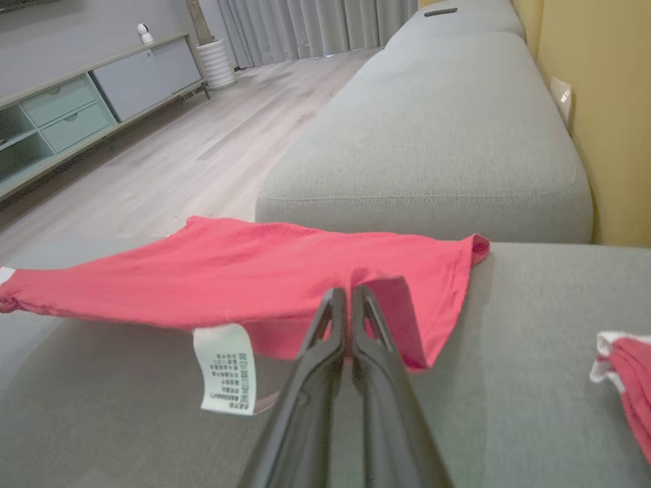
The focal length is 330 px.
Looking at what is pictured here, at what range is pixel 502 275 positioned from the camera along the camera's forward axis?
295 millimetres

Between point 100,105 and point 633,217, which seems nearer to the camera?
point 633,217

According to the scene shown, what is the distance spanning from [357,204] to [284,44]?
370.7cm

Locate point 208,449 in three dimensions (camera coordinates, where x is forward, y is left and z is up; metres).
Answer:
(0.218, 0.080, -0.139)

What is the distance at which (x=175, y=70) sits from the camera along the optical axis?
105.51 inches

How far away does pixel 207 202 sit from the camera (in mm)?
1419

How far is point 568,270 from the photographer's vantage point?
0.938ft

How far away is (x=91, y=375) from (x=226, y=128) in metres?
2.139

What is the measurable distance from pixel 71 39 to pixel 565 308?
10.179 ft

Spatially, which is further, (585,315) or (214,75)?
(214,75)

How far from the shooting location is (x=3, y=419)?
283 mm

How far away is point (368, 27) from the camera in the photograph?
10.702ft

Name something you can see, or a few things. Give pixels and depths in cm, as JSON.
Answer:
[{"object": "wooden floor", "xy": [181, 150], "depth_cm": 207.2}, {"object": "low cabinet", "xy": [45, 115], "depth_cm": 187.6}]

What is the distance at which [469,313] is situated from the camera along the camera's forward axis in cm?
26.2

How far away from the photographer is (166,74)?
2.595m

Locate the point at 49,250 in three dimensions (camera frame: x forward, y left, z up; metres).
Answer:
(0.548, 0.443, -0.011)

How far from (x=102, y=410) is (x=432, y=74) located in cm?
91.3

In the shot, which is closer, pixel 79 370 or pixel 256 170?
pixel 79 370
